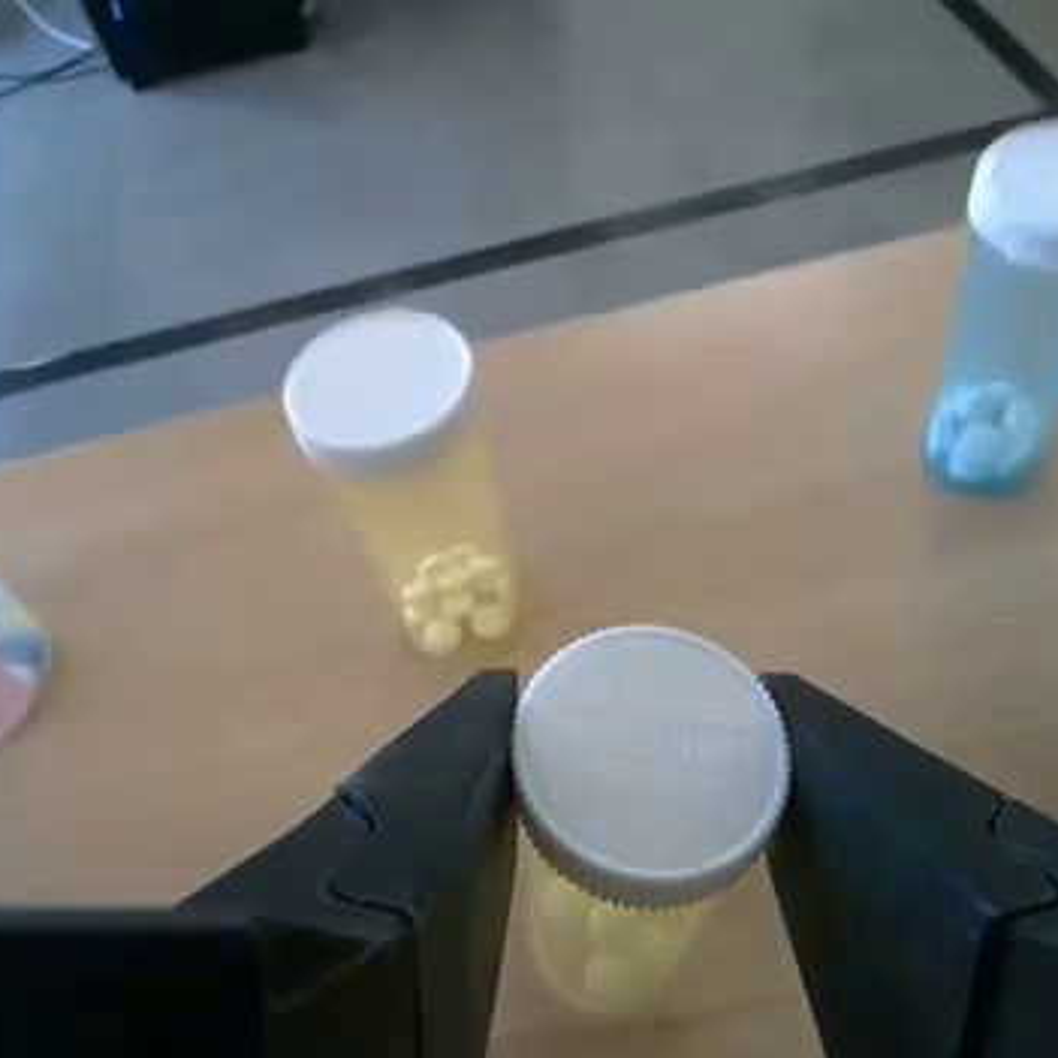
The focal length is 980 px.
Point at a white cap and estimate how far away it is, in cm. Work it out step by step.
Pixel: (649, 739)
Opposite edges: (651, 628), (651, 905)
Apparent span = 905 - 628 = 277 px
True span ≈ 2.7 cm
Distance from the camera = focal length · true span / apparent span = 980 · 2.7 / 277 = 9.6 cm
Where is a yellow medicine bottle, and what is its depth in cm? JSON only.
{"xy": [381, 402], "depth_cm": 13.1}
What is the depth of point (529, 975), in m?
0.151
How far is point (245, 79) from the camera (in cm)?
230.7
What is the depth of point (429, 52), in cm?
227.2
